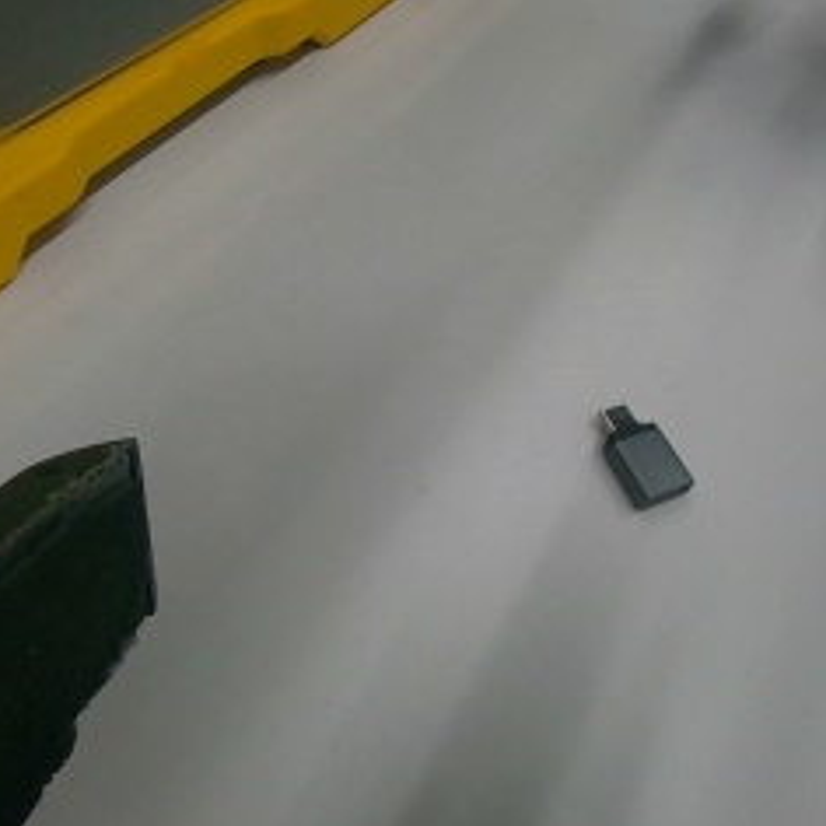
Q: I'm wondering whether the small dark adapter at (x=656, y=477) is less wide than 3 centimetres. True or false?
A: True
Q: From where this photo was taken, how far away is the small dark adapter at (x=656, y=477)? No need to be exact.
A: 7 inches
